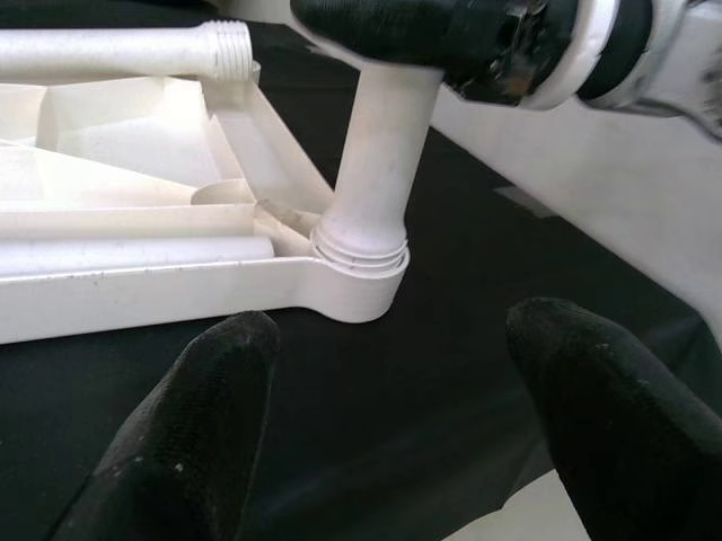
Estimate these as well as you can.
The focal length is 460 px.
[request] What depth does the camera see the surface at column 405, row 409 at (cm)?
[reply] 24.6
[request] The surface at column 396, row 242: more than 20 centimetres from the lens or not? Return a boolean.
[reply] true
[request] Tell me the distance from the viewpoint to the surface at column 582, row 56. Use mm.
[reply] 188
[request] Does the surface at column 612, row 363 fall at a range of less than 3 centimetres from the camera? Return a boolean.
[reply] false
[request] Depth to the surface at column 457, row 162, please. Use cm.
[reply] 54.5
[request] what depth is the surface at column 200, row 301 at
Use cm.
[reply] 24.8
